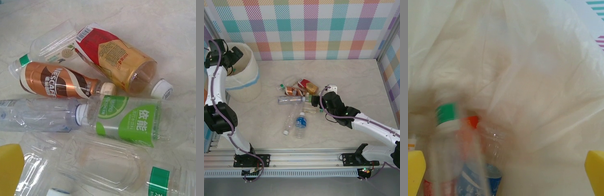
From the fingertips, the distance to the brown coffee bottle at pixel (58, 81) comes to 23.0 centimeters.
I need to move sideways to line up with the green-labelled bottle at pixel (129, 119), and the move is 1.8 centimeters to the right.
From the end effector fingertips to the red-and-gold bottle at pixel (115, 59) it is 19.6 centimeters.
